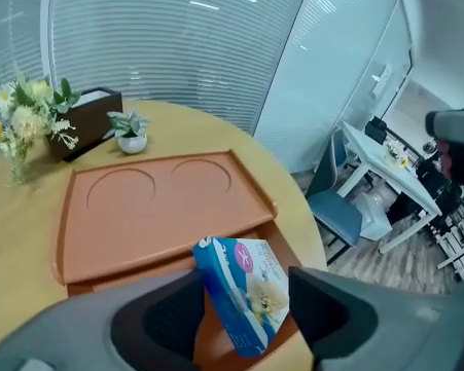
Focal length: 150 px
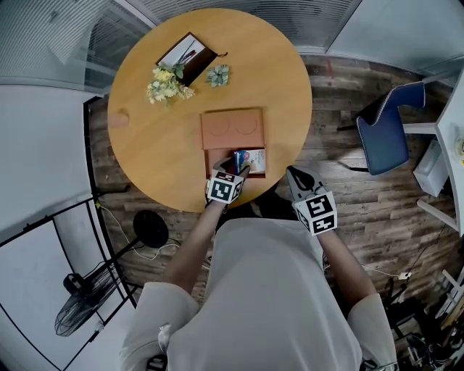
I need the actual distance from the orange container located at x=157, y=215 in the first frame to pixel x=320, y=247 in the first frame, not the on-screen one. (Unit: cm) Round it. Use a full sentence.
The straight-line distance between the orange container located at x=157, y=215 in the first frame and pixel x=320, y=247 in the first frame is 27 centimeters.

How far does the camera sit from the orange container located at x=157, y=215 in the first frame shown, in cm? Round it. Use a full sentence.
The scene depth at the orange container located at x=157, y=215 in the first frame shown is 16 centimeters.

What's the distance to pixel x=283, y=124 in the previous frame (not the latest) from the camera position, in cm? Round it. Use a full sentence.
Seen from the camera, pixel x=283, y=124 in the previous frame (not the latest) lies at a depth of 116 centimeters.

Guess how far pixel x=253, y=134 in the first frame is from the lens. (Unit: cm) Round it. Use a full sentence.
As far as I can tell, pixel x=253, y=134 in the first frame is 110 centimeters from the camera.

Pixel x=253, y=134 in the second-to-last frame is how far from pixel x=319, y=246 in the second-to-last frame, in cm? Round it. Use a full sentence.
The distance separating pixel x=319, y=246 in the second-to-last frame and pixel x=253, y=134 in the second-to-last frame is roughly 99 centimeters.

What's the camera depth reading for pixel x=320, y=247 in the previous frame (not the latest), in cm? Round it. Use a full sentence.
The z-distance from the camera to pixel x=320, y=247 in the previous frame (not the latest) is 24 centimeters.

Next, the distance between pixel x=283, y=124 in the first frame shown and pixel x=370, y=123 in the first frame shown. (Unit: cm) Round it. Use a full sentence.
The straight-line distance between pixel x=283, y=124 in the first frame shown and pixel x=370, y=123 in the first frame shown is 227 centimeters.

